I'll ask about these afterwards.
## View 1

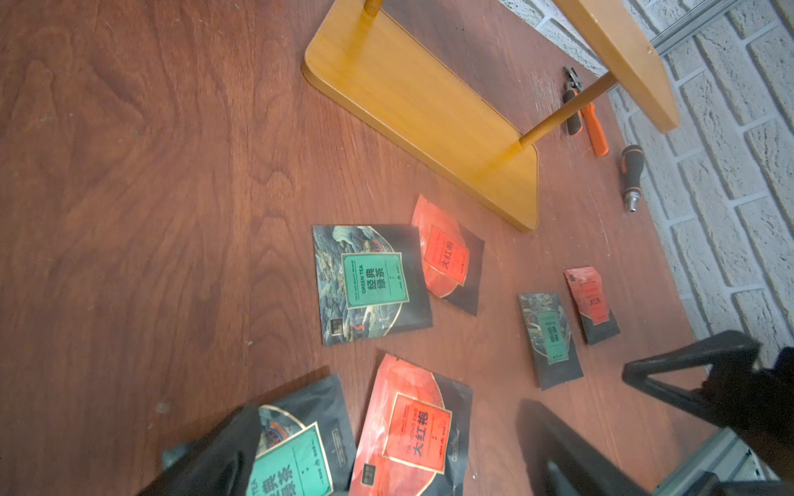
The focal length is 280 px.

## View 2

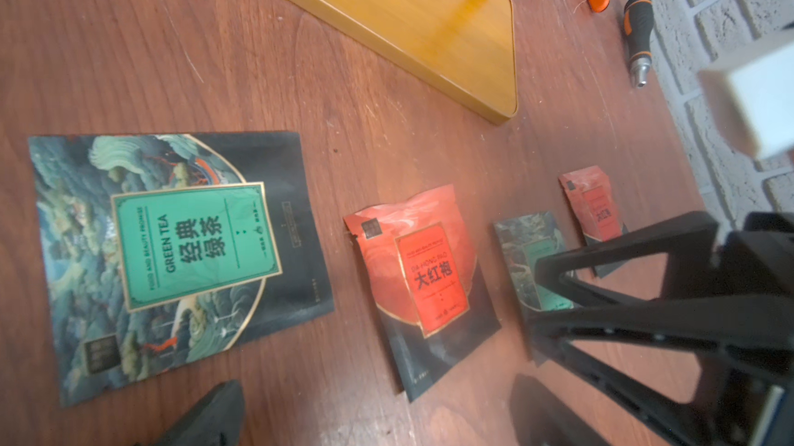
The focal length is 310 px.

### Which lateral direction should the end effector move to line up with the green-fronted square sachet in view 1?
right

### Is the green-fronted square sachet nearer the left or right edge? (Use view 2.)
left

